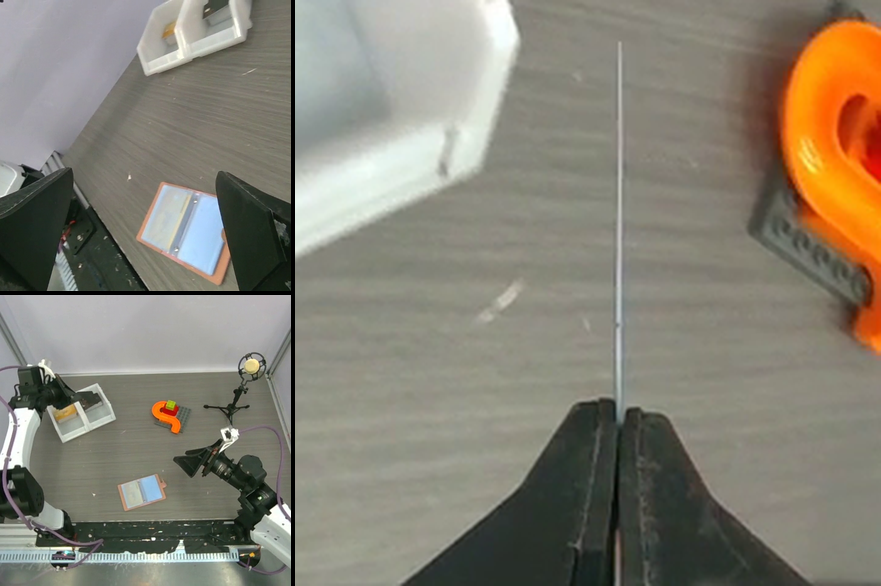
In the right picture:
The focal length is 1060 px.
(1) What's the straight distance from the thin credit card near (617, 214) over to the surface at (355, 153)? Round it.
Solution: approx 14 centimetres
(2) please estimate depth for the thin credit card near (617, 214)
Round it.
Solution: Estimated at 44 centimetres.
(3) Which of the surface at (355, 153) or the surface at (747, 172) is the shorter distance from the camera?
Solution: The closer one is the surface at (355, 153).
(4) Give me the depth of the surface at (308, 447). Round it.
Solution: That's 37 centimetres.
(5) Depth reading at the surface at (435, 378)? Round it.
Solution: Somewhere near 40 centimetres.
(6) Does the surface at (306, 25) or the surface at (730, 445) sit farther from the camera?
Solution: the surface at (730, 445)
